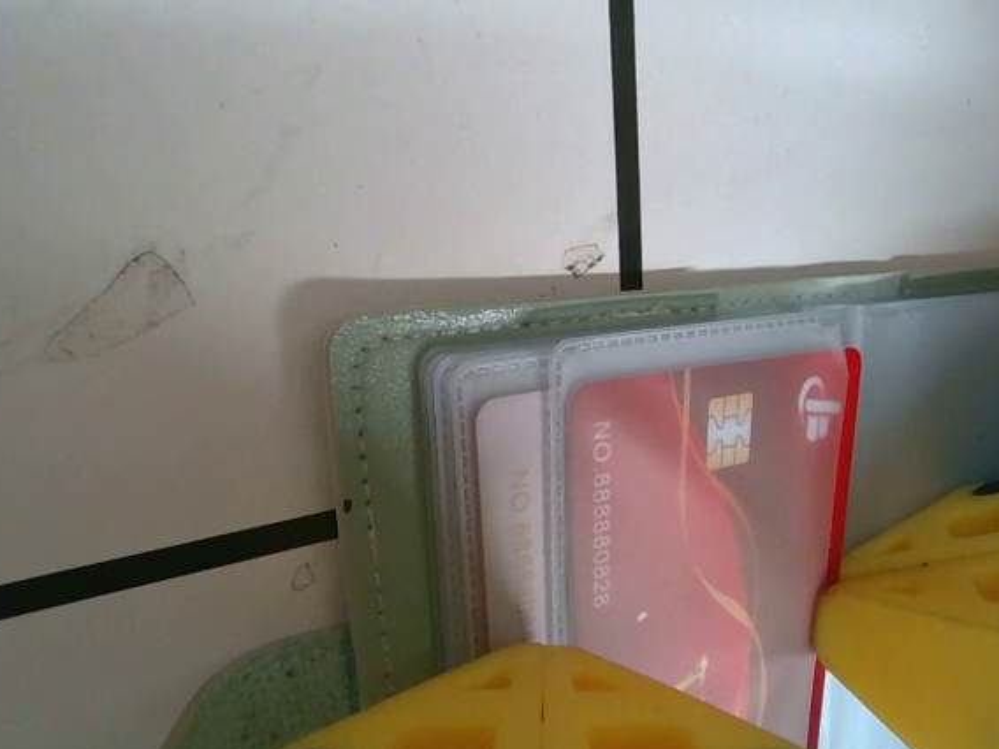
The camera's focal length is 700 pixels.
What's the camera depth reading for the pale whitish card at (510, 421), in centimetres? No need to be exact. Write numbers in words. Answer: Nine centimetres
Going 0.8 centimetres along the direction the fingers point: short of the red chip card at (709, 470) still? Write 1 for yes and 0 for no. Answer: 1
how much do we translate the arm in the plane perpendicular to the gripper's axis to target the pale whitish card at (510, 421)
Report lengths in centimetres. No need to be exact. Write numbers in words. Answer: Left zero centimetres, up three centimetres
